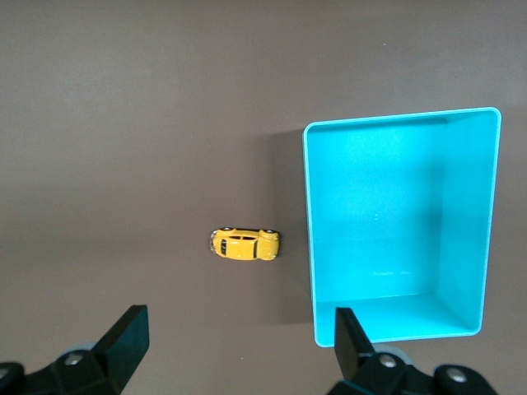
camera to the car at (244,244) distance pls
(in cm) 49.5 centimeters
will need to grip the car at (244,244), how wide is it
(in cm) 4.8 centimeters
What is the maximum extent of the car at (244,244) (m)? 0.110 meters
